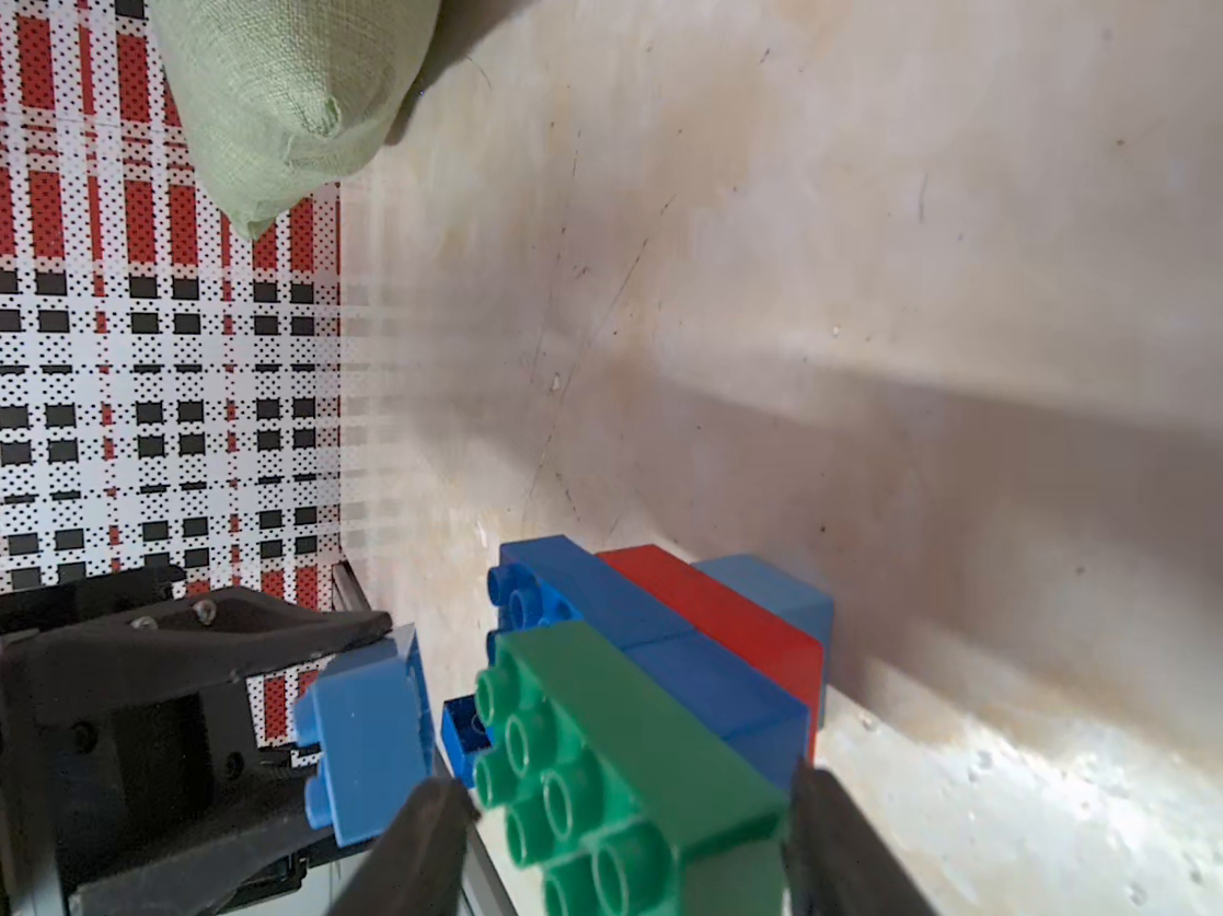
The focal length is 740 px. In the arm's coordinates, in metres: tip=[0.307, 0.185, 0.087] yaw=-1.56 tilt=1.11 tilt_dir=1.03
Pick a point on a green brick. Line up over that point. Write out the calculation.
Green brick: at (649, 813)
Going straight down, the gripper lands at: (619, 834)
Gap right in the image ≈ 0.008 m
Gap up in the image ≈ 0.006 m
Image right, in the arm's axes = (cos(yaw), sin(yaw)) = (cos(-1.56), sin(-1.56)) = (0.011, -1.000)
Image up, in the arm's axes = (-sin(yaw), cos(yaw)) = (1.000, 0.011)
Move = gap right · image right + gap up · image up = 0.008 · (0.011, -1.000) + 0.006 · (1.000, 0.011) = (0.006, -0.008) m
Target = tip + move = (0.307, 0.185) + (0.006, -0.008) = (0.313, 0.177) m
Distance to move = √(0.006² + (-0.008)²) = 0.010 m
Lined up already (within 0.02 m)? 0.010 < 0.02, so yes
